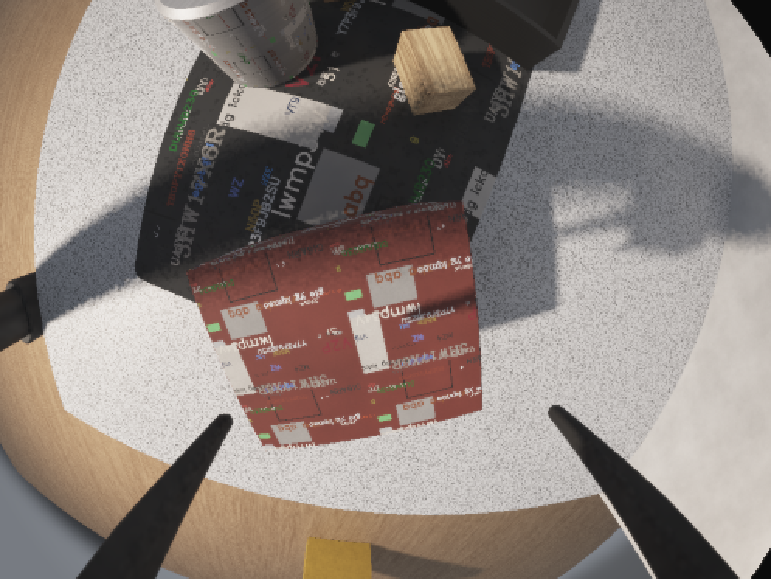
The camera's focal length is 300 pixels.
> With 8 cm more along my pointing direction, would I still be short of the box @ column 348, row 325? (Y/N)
N.
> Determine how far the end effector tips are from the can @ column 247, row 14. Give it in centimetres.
Roughly 17.8 cm.
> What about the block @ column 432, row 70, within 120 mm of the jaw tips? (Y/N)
N.
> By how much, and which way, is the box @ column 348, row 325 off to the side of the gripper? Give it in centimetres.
Left 1.7 cm.
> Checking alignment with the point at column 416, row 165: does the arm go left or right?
Right.
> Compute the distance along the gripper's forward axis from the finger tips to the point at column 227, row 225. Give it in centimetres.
Roughly 14.7 cm.
